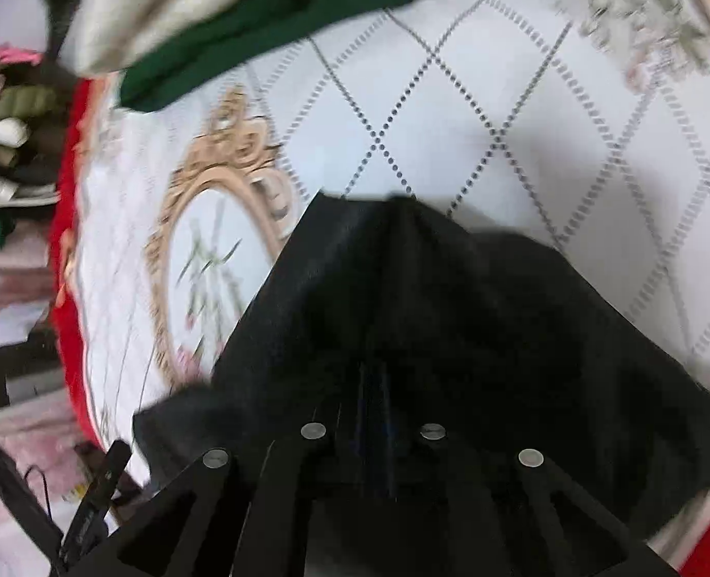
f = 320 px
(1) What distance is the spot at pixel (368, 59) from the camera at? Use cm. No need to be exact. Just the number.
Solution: 17
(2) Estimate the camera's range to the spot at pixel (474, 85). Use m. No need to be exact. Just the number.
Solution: 0.15
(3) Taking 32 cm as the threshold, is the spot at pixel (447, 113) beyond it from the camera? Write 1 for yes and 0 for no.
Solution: 0
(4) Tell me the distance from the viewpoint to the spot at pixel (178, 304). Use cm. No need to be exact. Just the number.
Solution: 27
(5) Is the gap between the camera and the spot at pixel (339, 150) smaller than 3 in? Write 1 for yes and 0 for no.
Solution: 0
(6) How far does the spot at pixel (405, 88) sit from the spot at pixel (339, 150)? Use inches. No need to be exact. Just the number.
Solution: 2
